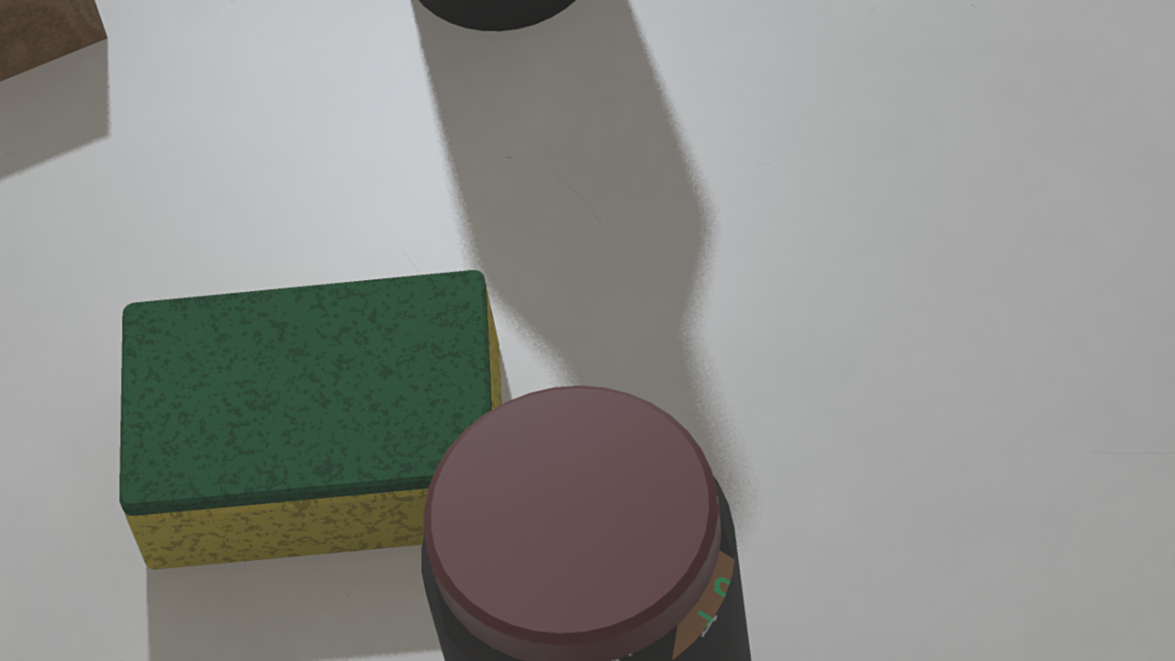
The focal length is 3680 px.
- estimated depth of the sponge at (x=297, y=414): 974 millimetres.
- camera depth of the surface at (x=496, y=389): 994 millimetres.
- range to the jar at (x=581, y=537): 846 millimetres.
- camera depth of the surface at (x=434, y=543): 849 millimetres.
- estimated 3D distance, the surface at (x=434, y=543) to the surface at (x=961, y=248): 236 millimetres.
